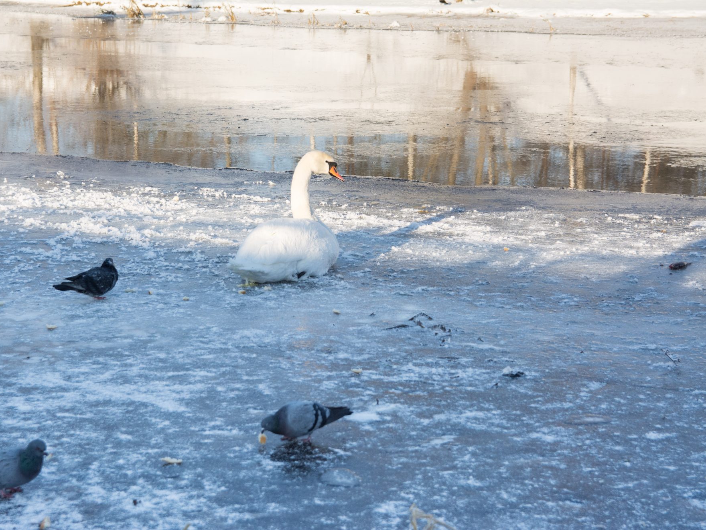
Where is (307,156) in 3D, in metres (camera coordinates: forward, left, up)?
(13.61, 0.39, 0.94)

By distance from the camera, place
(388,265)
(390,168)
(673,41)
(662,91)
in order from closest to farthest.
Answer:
(388,265), (390,168), (662,91), (673,41)

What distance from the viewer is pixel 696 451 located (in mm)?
7350

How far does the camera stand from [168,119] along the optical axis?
90.7ft

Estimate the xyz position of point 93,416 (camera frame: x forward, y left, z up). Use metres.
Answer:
(7.76, 1.28, -0.75)

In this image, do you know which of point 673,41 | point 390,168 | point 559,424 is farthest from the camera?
point 673,41

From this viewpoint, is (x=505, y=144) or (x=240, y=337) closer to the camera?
(x=240, y=337)

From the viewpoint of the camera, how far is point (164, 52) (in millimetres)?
47442

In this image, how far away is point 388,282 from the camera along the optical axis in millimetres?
12332

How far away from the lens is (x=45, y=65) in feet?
131

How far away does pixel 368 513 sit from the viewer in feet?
20.7

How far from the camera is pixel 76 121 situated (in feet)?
89.4

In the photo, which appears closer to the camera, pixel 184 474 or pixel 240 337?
pixel 184 474

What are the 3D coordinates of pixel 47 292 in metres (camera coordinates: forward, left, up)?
(11.45, 2.22, -0.20)

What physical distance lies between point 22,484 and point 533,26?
62610mm

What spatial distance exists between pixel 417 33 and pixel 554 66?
19.5m

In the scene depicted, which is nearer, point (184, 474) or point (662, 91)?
point (184, 474)

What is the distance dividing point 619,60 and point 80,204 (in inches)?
1226

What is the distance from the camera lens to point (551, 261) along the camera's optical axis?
13449 mm

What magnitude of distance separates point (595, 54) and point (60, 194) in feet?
109

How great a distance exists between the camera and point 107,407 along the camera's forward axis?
26.1 feet

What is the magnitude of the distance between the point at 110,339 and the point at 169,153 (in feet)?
43.8

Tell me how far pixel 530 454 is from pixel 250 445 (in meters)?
1.29
